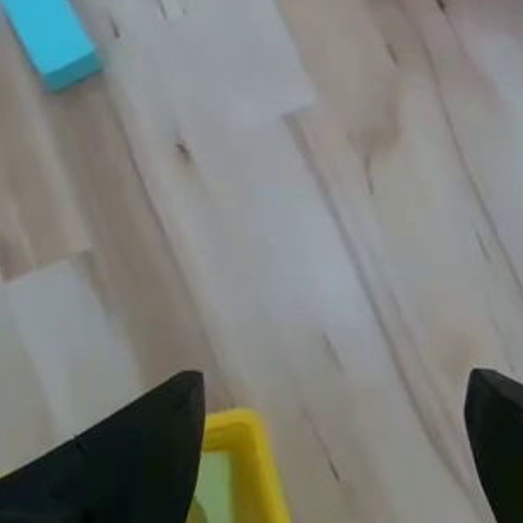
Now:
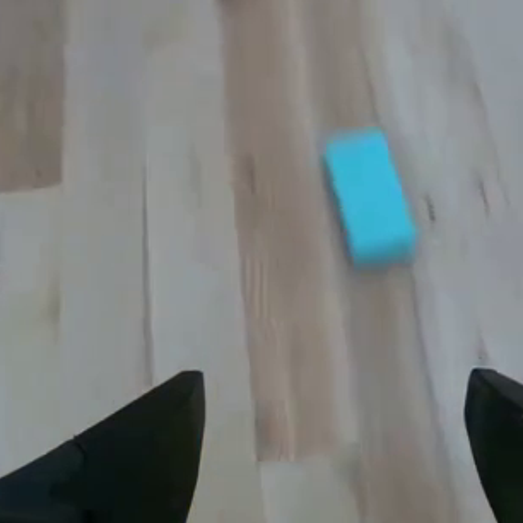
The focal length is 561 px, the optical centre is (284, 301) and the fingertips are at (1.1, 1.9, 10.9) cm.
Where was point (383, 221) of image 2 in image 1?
[66, 46]
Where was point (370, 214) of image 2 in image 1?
[48, 40]
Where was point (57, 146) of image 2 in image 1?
out of view
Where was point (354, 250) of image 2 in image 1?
[45, 78]
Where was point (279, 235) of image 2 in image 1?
out of view
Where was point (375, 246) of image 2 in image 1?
[59, 68]
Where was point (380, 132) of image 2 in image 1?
out of view
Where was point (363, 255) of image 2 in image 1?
[54, 81]
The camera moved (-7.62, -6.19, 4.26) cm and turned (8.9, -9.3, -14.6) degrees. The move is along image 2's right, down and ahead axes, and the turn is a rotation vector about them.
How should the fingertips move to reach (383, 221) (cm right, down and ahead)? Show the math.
In image 1: (66, 46)
Lens distortion: small
Corrected for the turn = (66, 46) rotated by (-8.9, 9.3, 14.6) degrees = (227, 121)
Disparity in x = 227 - 383 = -156 px
Pixels from centre = 227 - 284 = -57 px
Depth = (focal length * move right - pixels from centre * move ahead) / disparity = (561 * (-7.62) - (-57) * 4.26) / (-156) = (-4274.82 - (-242.82)) / (-156) = -4032 / (-156) = 25.8 cm
Right of the camera = (x - centre x) * depth / focal length = (383 - 284) * 25.8 / 561 = 4.6 cm
Down from the camera = (y - centre y) * depth / focal length = (221 - 301) * 25.8 / 561 = -3.7 cm
From the fingertips = (right, down, depth) - fingertips = (4.6, -3.7, 25.8) - (1.1, 1.9, 10.9) = (3.5, -5.6, 14.9) cm
Would the fingertips close on that exact spot? no
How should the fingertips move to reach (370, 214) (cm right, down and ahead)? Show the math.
In image 1: (48, 40)
Lens distortion: small
Corrected for the turn = (48, 40) rotated by (-8.9, 9.3, 14.6) degrees = (213, 113)
Disparity in x = 213 - 370 = -157 px
Pixels from centre = 213 - 284 = -71 px
Depth = (focal length * move right - pixels from centre * move ahead) / disparity = (561 * (-7.62) - (-71) * 4.26) / (-157) = (-4274.82 - (-302.46)) / (-157) = -3972.36 / (-157) = 25.3 cm
Right of the camera = (x - centre x) * depth / focal length = (370 - 284) * 25.3 / 561 = 3.9 cm
Down from the camera = (y - centre y) * depth / focal length = (214 - 301) * 25.3 / 561 = -3.9 cm
From the fingertips = (right, down, depth) - fingertips = (3.9, -3.9, 25.3) - (1.1, 1.9, 10.9) = (2.8, -5.8, 14.4) cm
Would the fingertips close on that exact spot? no
